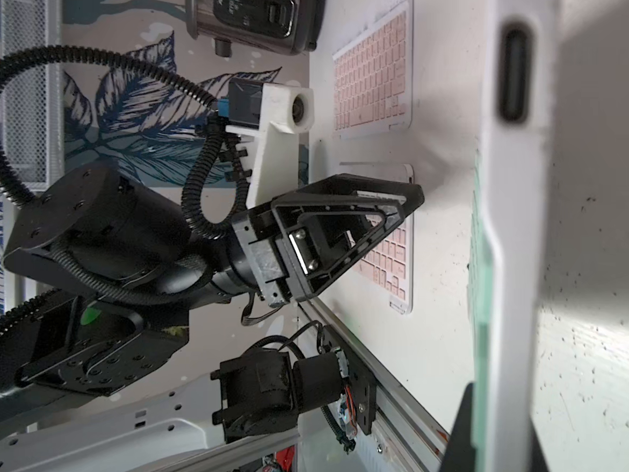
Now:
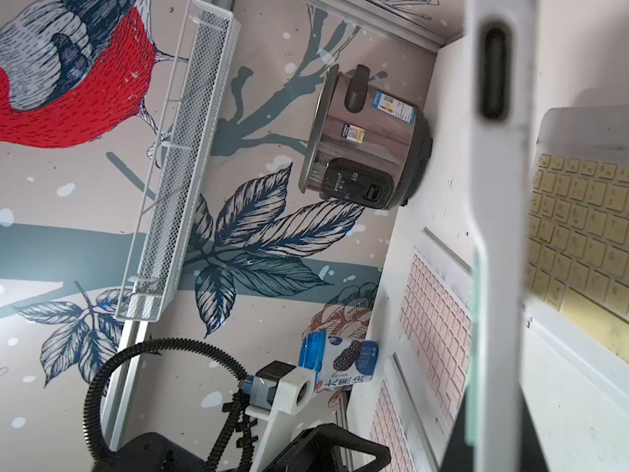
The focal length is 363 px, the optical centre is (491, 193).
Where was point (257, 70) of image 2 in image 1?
out of view
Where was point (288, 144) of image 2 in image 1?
[162, 9]
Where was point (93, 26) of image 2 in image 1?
out of view
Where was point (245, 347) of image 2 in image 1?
hidden
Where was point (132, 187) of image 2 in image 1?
out of view
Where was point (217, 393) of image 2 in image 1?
hidden
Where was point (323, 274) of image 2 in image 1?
hidden
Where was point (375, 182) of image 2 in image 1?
out of view
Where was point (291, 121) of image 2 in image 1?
out of view
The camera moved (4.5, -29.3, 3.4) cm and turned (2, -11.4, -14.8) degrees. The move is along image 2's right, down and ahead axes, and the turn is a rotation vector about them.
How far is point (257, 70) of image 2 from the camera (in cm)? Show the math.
Match in image 1: out of view, so can't triangulate
Depth by eye ≈ 63.0 cm
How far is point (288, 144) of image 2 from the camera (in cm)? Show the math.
Match in image 1: (162, 9)
Lens distortion: small, but non-square pixels can throw off triangulation
Depth by eye ≈ 67.1 cm
